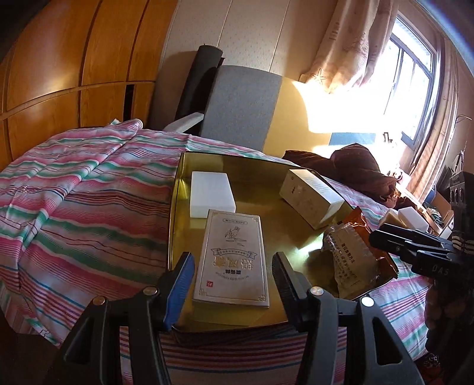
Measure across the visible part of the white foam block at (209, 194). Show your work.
Real size ≈ 5.9 cm
Opposite edges: (190, 194), (232, 194)
Size in the image = 232 - 190 = 42 px
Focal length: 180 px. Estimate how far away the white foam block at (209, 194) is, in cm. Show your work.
Depth = focal length × real size / size in the image = 180 × 5.9 / 42 = 25.3 cm
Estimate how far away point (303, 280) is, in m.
0.09
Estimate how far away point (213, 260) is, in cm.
13.0
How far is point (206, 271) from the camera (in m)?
0.12
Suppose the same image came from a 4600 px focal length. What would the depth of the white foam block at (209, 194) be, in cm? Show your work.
Depth = focal length × real size / size in the image = 4600 × 5.9 / 42 = 646.2 cm
